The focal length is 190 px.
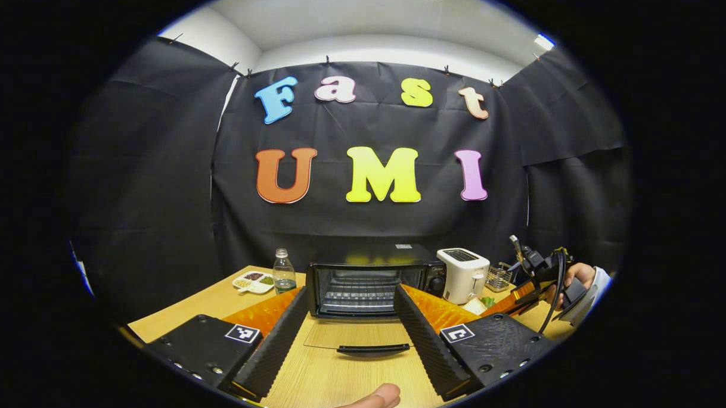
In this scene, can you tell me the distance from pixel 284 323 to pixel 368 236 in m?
0.73

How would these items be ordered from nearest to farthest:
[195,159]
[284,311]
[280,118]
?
1. [284,311]
2. [195,159]
3. [280,118]

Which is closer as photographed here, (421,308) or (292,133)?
(421,308)

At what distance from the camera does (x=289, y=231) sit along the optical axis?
0.80 meters

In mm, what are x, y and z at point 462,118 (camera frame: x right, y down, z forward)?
(546, -530, 840)

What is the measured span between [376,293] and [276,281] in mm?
274

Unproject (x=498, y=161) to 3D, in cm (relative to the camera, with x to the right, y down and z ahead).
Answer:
(70.6, -25.4, 78.9)

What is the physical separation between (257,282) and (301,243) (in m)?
0.29

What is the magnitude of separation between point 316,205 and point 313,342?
623mm

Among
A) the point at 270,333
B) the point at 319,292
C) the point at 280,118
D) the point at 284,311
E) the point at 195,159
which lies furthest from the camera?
the point at 280,118

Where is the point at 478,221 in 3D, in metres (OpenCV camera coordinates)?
(0.561, 0.095, 0.796)

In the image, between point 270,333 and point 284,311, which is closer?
point 270,333

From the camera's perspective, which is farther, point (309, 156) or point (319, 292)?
point (309, 156)

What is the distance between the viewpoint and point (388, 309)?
409 mm

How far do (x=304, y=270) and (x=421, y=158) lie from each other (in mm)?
802

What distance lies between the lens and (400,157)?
856 mm

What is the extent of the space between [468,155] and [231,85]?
1.39m

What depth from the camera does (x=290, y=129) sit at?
829 millimetres

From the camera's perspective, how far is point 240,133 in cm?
77.3

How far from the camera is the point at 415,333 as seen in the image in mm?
84

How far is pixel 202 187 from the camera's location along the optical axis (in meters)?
0.65

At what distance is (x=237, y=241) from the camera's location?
2.520ft

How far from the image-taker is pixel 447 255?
20.58 inches
